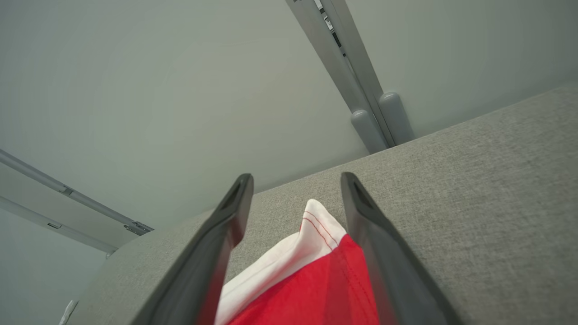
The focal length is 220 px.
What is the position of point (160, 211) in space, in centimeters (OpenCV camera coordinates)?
(-43.5, 17.3, 74.7)

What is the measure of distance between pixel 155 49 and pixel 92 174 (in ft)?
1.568

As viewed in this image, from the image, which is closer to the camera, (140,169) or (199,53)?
(199,53)

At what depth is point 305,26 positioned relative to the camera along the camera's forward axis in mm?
329

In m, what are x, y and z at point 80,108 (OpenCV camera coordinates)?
(-0.442, -0.111, 0.452)

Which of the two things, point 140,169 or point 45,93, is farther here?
point 140,169

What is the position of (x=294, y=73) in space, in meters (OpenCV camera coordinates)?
(0.010, -0.151, 0.383)

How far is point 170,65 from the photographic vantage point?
0.380 m

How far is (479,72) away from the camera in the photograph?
0.357m

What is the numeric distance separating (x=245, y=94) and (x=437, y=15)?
0.322 meters

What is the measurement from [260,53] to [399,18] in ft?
0.695

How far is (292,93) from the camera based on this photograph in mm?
412

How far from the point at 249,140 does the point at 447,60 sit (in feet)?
1.287

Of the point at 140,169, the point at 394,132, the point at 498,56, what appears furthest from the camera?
the point at 140,169

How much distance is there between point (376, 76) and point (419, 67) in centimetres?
6.7

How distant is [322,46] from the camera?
34.9 centimetres

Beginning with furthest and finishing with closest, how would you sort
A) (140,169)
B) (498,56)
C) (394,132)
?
(140,169) → (394,132) → (498,56)

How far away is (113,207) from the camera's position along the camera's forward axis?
737 mm

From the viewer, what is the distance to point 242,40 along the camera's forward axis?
1.135 ft

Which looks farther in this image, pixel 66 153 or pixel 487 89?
pixel 66 153

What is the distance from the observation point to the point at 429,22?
1.021 ft

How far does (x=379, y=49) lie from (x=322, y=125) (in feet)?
0.555

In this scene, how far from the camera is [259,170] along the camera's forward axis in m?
0.572
